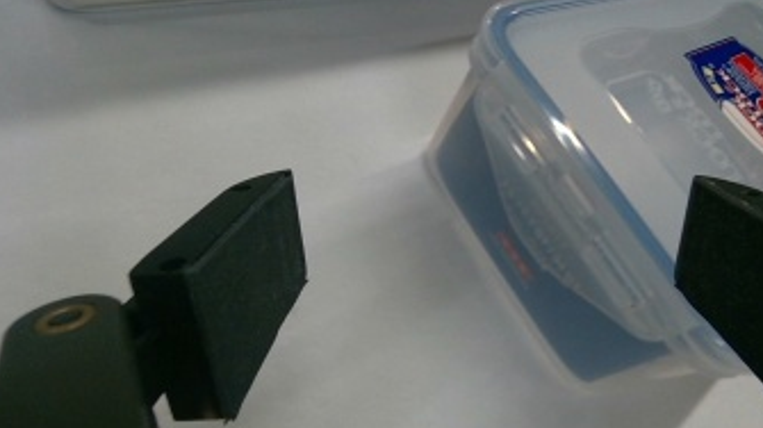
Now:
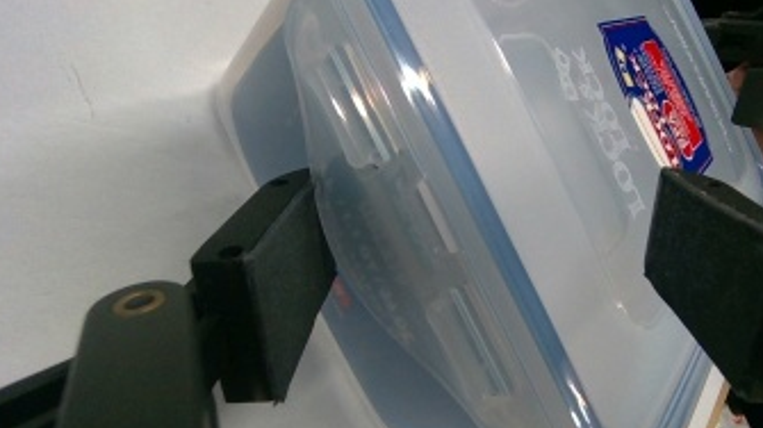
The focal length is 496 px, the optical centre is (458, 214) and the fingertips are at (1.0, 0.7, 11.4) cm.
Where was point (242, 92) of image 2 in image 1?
[444, 149]
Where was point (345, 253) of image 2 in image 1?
[525, 237]
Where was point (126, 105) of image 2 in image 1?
[378, 172]
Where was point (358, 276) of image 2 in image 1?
[534, 251]
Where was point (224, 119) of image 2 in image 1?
[433, 172]
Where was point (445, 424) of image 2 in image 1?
[621, 359]
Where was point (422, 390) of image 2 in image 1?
[596, 329]
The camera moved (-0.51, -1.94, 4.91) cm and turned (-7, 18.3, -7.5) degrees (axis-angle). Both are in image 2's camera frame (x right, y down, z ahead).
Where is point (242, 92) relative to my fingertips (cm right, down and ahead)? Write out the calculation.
Same point in image 1: (444, 149)
Lens distortion: small
With the camera's turn undone = (444, 149) rotated by (7, -18.3, 7.5) degrees = (290, 67)
Shift in x = 290 − 242 = 48 px
Pixels from centre = 290 − 458 = -168 px
Depth = (focal length × move right − pixels from centre × move ahead) / shift = (496 × (-0.51) − (-168) × 4.91) / 48 = (-252.96 − (-824.88)) / 48 = 571.92 / 48 = 11.9 cm
Right of the camera = (x − centre x) × depth / focal length = (242 − 458) × 11.9 / 496 = -5.2 cm
Down from the camera = (y − centre y) × depth / focal length = (92 − 214) × 11.9 / 496 = -2.9 cm
From the fingertips = (right, down, depth) − fingertips = (-5.2, -2.9, 11.9) − (1.0, 0.7, 11.4) = (-6.2, -3.6, 0.5) cm
Between the fingers? no
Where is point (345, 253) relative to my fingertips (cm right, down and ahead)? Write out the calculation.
Same point in image 1: (525, 237)
Lens distortion: small
With the camera's turn undone = (525, 237) rotated by (7, -18.3, 7.5) degrees = (366, 174)
Shift in y = 174 − 253 = -79 px
Pixels from centre = 174 − 214 = -40 px
Depth = (focal length × move down − pixels from centre × move ahead) / shift = (496 × (-1.94) − (-40) × 4.91) / (-79) = (-962.24 − (-196.4)) / (-79) = -765.84 / (-79) = 9.7 cm
Right of the camera = (x − centre x) × depth / focal length = (345 − 458) × 9.7 / 496 = -2.2 cm
Down from the camera = (y − centre y) × depth / focal length = (253 − 214) × 9.7 / 496 = 0.8 cm
From the fingertips = (right, down, depth) − fingertips = (-2.2, 0.8, 9.7) − (1.0, 0.7, 11.4) = (-3.2, 0.1, -1.7) cm
Between the fingers? maybe
